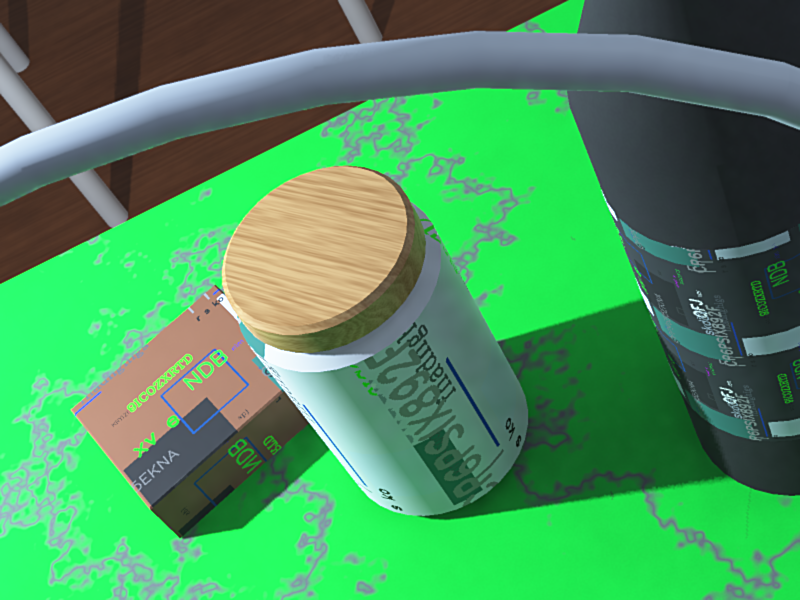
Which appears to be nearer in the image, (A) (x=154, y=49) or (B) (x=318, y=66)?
(B) (x=318, y=66)

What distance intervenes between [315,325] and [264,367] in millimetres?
139

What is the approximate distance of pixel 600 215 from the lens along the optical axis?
632mm

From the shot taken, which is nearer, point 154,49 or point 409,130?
point 409,130

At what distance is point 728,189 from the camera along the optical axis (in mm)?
395

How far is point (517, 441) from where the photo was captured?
1.866 feet

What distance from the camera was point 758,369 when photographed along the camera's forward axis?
46.4 cm

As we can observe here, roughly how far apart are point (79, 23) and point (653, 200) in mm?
1779

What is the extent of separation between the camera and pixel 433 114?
2.297ft

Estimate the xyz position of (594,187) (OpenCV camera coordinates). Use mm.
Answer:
(83, -48, 641)

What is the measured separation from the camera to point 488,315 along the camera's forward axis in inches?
24.49

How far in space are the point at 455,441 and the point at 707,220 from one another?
163 millimetres

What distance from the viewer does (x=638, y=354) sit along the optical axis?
586 mm

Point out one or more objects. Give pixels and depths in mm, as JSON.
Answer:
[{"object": "jar", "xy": [376, 339], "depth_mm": 486}]

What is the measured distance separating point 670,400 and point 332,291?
0.158m

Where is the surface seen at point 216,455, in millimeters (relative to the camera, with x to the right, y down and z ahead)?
(-73, 62, 598)

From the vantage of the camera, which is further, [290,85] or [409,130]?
[409,130]

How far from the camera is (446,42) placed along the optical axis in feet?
0.772
